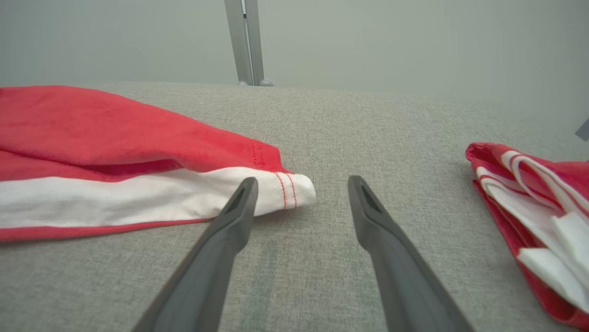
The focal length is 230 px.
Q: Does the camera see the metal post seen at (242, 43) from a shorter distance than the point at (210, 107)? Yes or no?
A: no
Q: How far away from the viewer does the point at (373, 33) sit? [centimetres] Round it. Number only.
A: 53
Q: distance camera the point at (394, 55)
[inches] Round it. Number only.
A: 22
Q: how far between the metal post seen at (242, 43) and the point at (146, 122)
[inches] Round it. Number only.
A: 20
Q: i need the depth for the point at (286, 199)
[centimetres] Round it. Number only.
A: 12
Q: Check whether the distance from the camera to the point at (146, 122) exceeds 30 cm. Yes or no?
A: no
